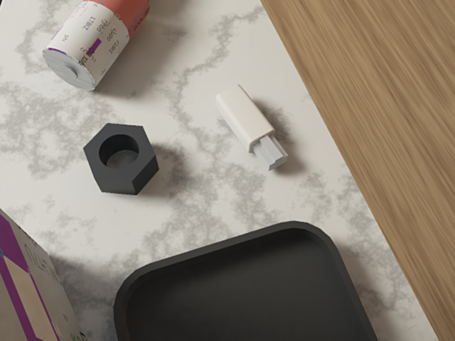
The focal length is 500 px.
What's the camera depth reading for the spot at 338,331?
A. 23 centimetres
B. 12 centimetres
A
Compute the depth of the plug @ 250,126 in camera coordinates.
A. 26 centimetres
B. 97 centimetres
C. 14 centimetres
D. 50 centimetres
A
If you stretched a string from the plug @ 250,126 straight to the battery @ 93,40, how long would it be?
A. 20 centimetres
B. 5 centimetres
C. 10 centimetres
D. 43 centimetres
C
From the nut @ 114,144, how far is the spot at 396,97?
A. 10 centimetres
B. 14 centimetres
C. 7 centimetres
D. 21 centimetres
B
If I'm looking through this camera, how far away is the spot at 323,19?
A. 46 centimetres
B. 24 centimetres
B
